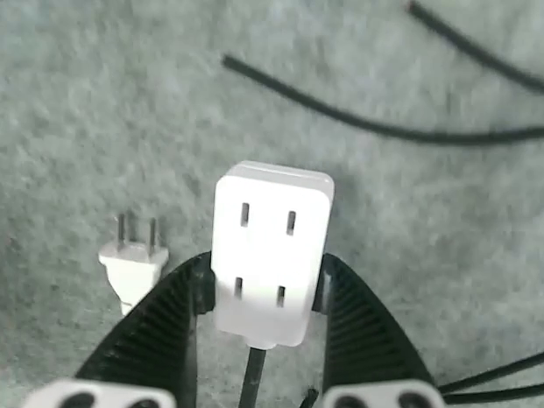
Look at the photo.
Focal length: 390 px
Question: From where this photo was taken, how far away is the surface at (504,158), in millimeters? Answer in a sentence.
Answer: Measured from the camera, the surface at (504,158) is 130 mm away.

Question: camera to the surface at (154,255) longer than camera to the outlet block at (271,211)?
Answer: Yes

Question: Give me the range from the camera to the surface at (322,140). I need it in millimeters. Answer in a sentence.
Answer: The depth of the surface at (322,140) is 133 mm.

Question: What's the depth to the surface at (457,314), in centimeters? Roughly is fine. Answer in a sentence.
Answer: The surface at (457,314) sits 16 cm from the camera.

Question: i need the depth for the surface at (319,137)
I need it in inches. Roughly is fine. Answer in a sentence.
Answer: The range from the camera to the surface at (319,137) is 5 in.

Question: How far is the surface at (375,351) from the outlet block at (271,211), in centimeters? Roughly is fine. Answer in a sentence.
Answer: A straight line from the surface at (375,351) to the outlet block at (271,211) would be 5 cm long.

